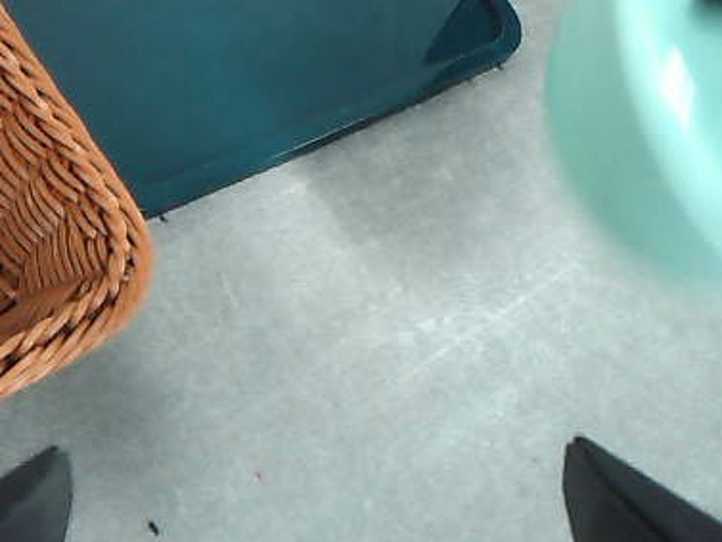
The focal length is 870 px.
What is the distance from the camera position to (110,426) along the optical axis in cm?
31.2

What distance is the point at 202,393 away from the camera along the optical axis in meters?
0.331

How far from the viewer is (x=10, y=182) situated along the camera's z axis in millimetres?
295

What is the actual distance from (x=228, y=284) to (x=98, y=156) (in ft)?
0.292

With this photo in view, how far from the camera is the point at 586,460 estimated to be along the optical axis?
0.115 meters

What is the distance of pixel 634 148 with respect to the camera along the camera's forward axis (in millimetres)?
247

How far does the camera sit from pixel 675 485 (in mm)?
406

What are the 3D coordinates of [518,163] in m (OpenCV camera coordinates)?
(0.080, -0.055, 0.449)

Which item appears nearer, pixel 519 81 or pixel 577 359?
pixel 577 359

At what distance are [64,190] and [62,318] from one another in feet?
0.165

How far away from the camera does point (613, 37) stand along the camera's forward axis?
25.1 cm

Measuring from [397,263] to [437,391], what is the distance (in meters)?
0.060

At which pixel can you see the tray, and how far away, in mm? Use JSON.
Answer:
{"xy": [232, 10], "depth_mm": 409}

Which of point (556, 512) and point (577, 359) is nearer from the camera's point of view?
point (556, 512)

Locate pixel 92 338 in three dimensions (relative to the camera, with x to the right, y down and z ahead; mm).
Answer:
(-81, 20, 260)

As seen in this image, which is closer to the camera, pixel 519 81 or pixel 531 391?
pixel 531 391

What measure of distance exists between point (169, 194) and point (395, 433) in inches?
5.34

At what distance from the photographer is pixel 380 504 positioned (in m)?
0.343
